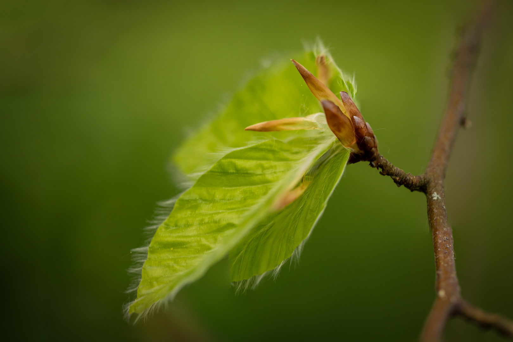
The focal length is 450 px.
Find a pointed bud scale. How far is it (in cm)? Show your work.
Location: (289, 124)
Opposite edges: (244, 129), (325, 124)
Size in the image = sqrt((325 - 244)^2 + (129 - 124)^2) = 81 px
True size: about 1.1 cm
Depth = focal length * true size / size in the image = 450 * 1.1 / 81 = 6.1 cm
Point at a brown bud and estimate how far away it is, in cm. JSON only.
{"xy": [360, 133], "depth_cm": 6.2}
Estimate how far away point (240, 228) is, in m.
0.057
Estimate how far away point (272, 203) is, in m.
0.058
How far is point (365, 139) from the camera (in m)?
0.061
